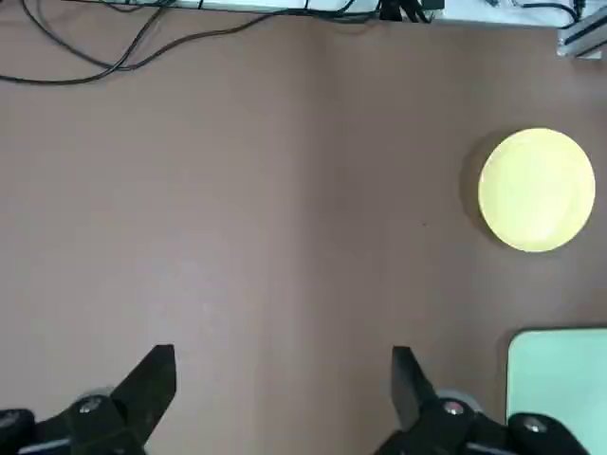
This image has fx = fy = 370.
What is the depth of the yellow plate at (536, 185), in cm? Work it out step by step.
Real size ≈ 18.7 cm
Edge pixels: (536, 128), (536, 251)
Size in pixels = 251 − 128 = 123 px
Distance from the camera = focal length × real size ÷ size in pixels = 370 × 18.7 ÷ 123 = 56.3 cm
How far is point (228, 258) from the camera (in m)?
0.541
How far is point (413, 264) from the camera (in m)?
0.563
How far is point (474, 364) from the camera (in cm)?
57.8
